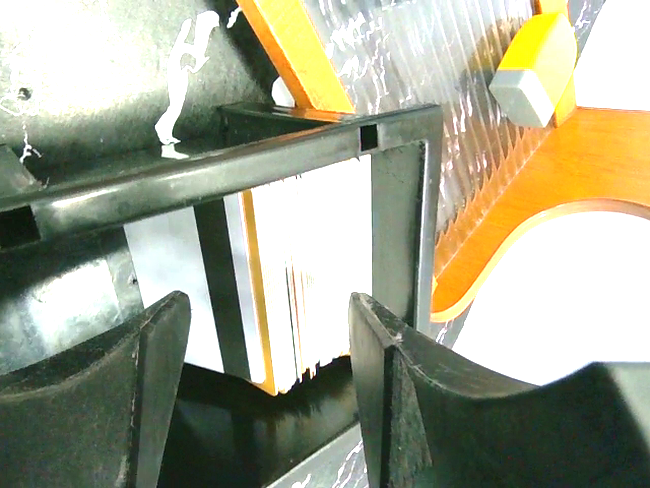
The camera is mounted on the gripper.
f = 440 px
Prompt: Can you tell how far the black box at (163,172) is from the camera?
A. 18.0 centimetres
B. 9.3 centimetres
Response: B

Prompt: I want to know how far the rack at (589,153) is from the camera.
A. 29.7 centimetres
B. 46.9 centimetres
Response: A

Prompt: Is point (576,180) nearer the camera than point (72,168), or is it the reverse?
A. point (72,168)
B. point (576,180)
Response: A

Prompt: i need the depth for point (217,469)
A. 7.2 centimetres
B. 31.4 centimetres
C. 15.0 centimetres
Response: C

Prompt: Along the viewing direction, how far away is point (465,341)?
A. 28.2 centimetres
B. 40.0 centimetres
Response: B

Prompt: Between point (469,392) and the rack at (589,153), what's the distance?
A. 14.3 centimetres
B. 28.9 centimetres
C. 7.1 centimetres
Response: B

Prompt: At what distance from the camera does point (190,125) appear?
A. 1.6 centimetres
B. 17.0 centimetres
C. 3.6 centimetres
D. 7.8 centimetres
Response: B

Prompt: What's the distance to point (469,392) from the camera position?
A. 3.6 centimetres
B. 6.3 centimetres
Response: B

